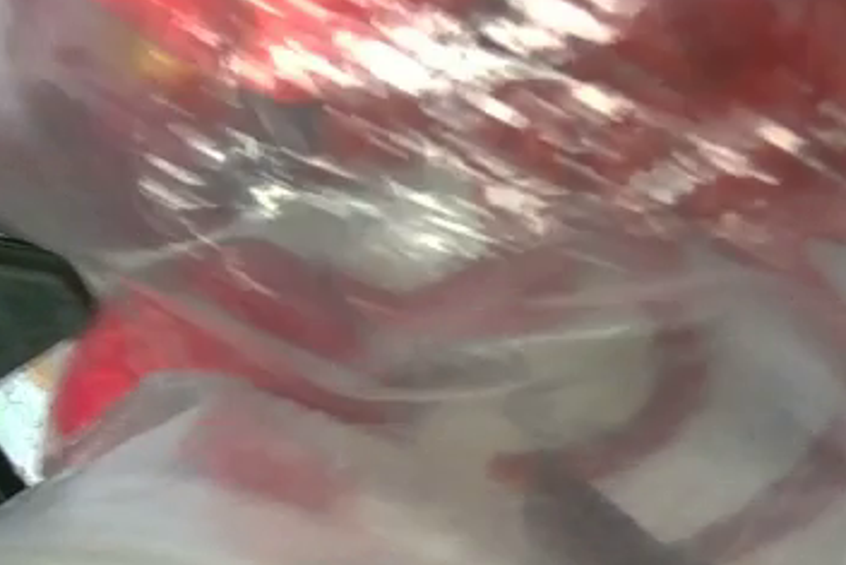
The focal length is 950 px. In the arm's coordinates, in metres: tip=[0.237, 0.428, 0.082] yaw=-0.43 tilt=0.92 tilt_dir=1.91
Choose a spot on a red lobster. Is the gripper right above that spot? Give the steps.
Red lobster: pixel (811, 61)
Where the gripper would land: (510, 420)
Error right in the picture ≈ 0.044 m
Error up in the picture ≈ 0.063 m
Picture right, in the arm's axes = (cos(yaw), sin(yaw)) = (cos(-0.43), sin(-0.43)) = (0.909, -0.417)
Picture up, in the arm's axes = (-sin(yaw), cos(yaw)) = (0.417, 0.909)
Move = error right · picture right + error up · picture up = 0.044 · (0.909, -0.417) + 0.063 · (0.417, 0.909) = (0.066, 0.039) m
Goal = tip + move = (0.237, 0.428) + (0.066, 0.039) = (0.303, 0.467) m
Length of the move = √(0.066² + 0.039²) = 0.077 m
Lined up (within 0.02 m)? 0.077 ≥ 0.02, so no
